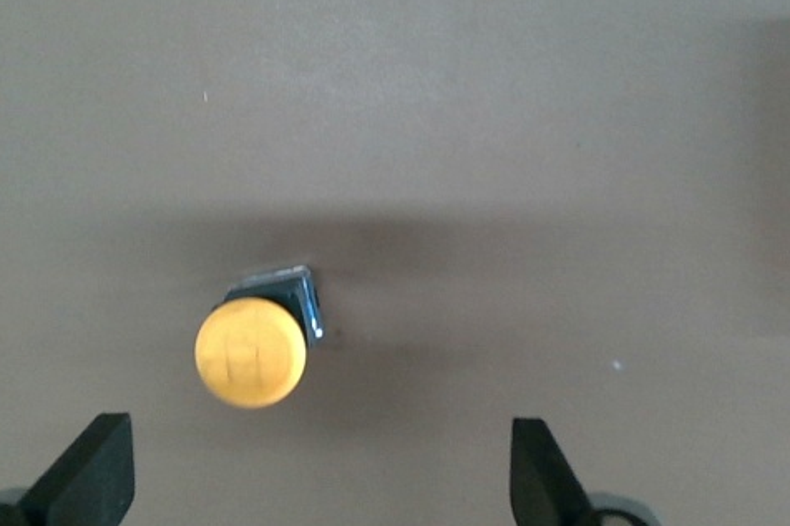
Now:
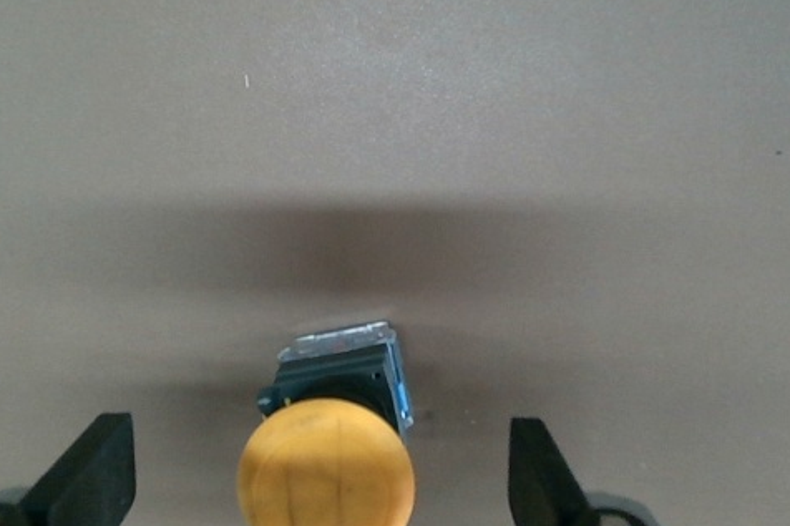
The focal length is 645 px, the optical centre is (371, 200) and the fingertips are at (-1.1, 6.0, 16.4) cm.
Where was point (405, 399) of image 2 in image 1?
[316, 316]
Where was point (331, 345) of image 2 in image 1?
[265, 280]
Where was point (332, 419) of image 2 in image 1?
[252, 309]
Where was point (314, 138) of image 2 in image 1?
[254, 138]
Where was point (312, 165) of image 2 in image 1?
[253, 156]
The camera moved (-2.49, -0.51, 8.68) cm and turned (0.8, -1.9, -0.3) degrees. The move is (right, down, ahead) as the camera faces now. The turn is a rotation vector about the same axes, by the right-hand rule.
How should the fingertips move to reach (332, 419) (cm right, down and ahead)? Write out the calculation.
In image 1: (252, 309)
Lens distortion: small
With the camera's turn undone = (252, 309) rotated by (-0.8, 1.9, 0.3) degrees = (273, 317)
Disparity in y = 317 − 419 = -102 px
Pixels from centre = 317 − 200 = 117 px
Depth = (focal length × move down − pixels from centre × move ahead) ÷ disparity = (645 × (-0.51) − 117 × 8.68) ÷ (-102) = (-328.95 − 1015.56) ÷ (-102) = -1344.51 ÷ (-102) = 13.2 cm
Right of the camera = (x − centre x) × depth ÷ focal length = (332 − 371) × 13.2 ÷ 645 = -0.8 cm
Down from the camera = (y − centre y) × depth ÷ focal length = (419 − 200) × 13.2 ÷ 645 = 4.5 cm
From the fingertips = (right, down, depth) − fingertips = (-0.8, 4.5, 13.2) − (-1.1, 6.0, 16.4) = (0.3, -1.5, -3.2) cm
Would the fingertips close on that exact spot? no
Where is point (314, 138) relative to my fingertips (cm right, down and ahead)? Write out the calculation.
In image 1: (254, 138)
Lens distortion: small
With the camera's turn undone = (254, 138) rotated by (-0.8, 1.9, 0.3) degrees = (276, 147)
Disparity in x = 276 − 314 = -38 px
Pixels from centre = 276 − 371 = -95 px
Depth = (focal length × move right − pixels from centre × move ahead) ÷ disparity = (645 × (-2.49) − (-95) × 8.68) ÷ (-38) = (-1606.05 − (-824.6)) ÷ (-38) = -781.45 ÷ (-38) = 20.6 cm
Right of the camera = (x − centre x) × depth ÷ focal length = (314 − 371) × 20.6 ÷ 645 = -1.8 cm
Down from the camera = (y − centre y) × depth ÷ focal length = (138 − 200) × 20.6 ÷ 645 = -2.0 cm
From the fingertips = (right, down, depth) − fingertips = (-1.8, -2.0, 20.6) − (-1.1, 6.0, 16.4) = (-0.7, -8.0, 4.2) cm
Would the fingertips close on that exact spot? no
